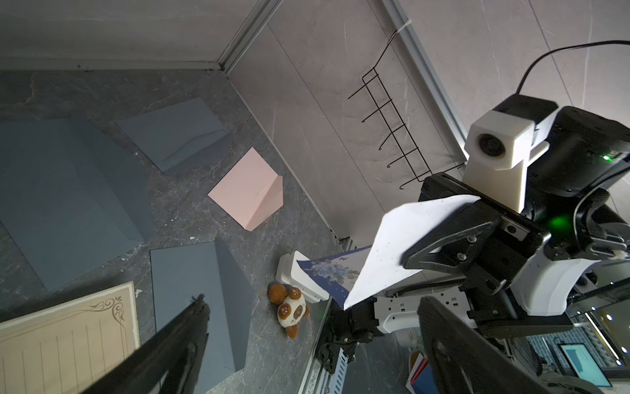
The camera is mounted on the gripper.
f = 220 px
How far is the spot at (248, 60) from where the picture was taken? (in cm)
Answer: 73.8 centimetres
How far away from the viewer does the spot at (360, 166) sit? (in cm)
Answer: 74.7 centimetres
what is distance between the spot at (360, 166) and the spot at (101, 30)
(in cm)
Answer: 67.5 centimetres
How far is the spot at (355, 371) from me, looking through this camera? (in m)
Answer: 0.602 metres
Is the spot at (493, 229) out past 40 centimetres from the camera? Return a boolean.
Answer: false
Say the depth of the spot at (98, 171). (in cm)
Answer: 35.3 centimetres
